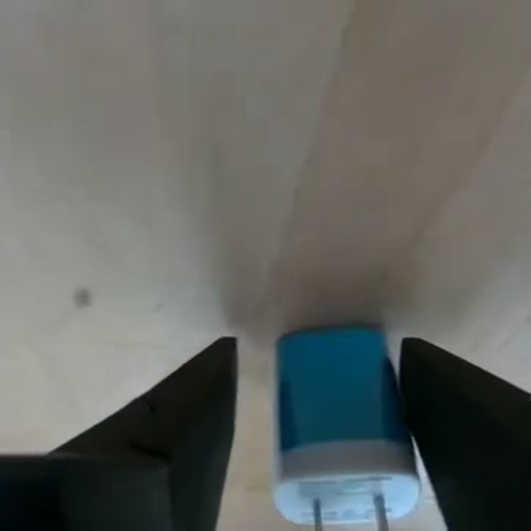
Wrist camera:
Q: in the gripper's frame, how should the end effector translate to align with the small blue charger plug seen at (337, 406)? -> right: 0.1 inches and down: 0.0 inches
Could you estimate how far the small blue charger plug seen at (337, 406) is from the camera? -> approx. 3.6 inches
